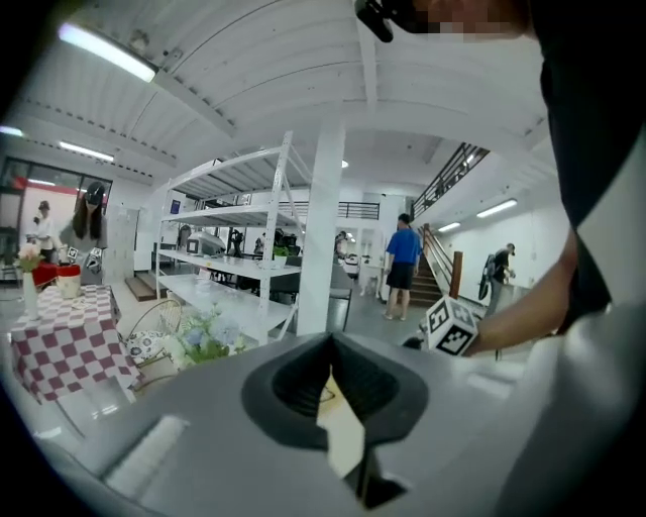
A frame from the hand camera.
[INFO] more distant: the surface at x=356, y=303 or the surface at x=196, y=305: the surface at x=356, y=303
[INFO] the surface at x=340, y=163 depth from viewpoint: 1.37 m
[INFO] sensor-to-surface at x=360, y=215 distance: 7.32 m
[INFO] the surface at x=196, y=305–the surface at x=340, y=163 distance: 1.91 m
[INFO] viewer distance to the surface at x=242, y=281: 1.90 m
